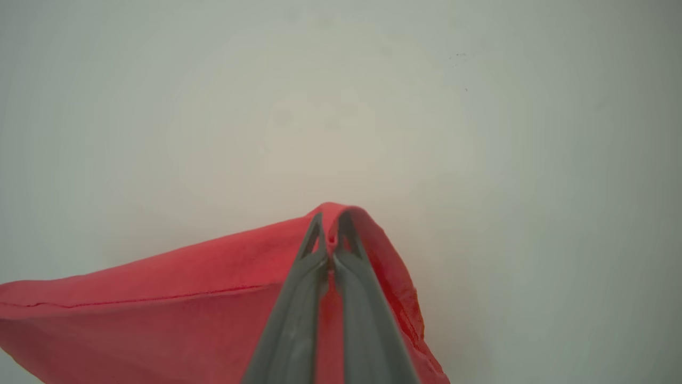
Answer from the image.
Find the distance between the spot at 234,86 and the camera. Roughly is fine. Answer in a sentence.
The camera is separated from the spot at 234,86 by 25 cm.
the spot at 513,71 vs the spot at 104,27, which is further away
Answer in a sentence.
When the spot at 513,71 and the spot at 104,27 are compared by camera distance, the farther is the spot at 104,27.
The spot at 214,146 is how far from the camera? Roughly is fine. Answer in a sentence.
The distance from the camera to the spot at 214,146 is 27 cm.
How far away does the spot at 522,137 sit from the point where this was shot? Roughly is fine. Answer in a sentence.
The distance from the camera to the spot at 522,137 comes out to 22 cm.
